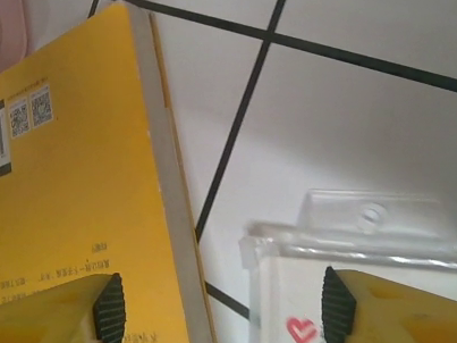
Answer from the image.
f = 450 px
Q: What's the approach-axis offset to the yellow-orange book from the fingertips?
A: around 97mm
